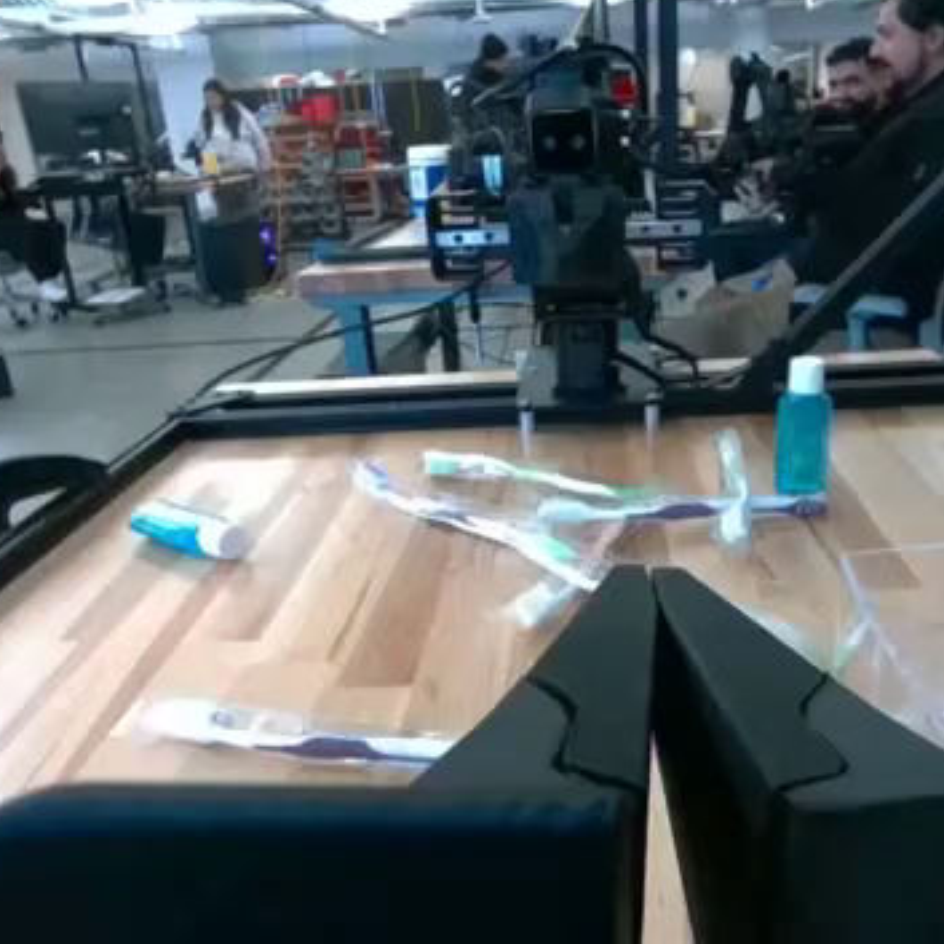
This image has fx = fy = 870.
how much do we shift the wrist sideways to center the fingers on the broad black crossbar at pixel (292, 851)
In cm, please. To line the gripper up with the broad black crossbar at pixel (292, 851), it needs to move 2.1 centimetres to the left.
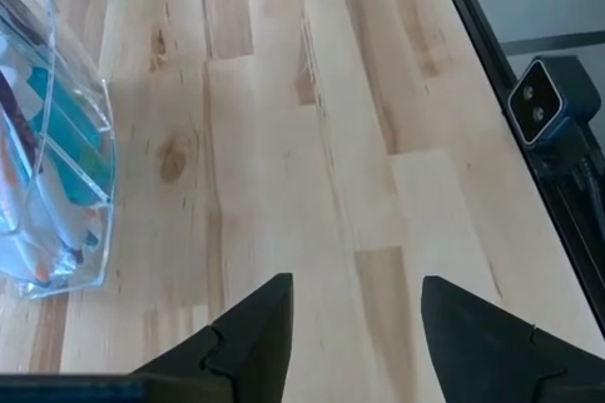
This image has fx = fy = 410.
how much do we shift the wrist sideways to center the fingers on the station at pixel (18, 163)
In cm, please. To line the gripper up with the station at pixel (18, 163), it needs to move 14.6 centimetres to the left.
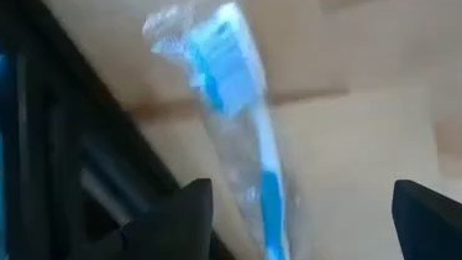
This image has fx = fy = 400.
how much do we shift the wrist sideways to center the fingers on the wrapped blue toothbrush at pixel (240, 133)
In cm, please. To line the gripper up with the wrapped blue toothbrush at pixel (240, 133), it needs to move 1.8 centimetres to the left.
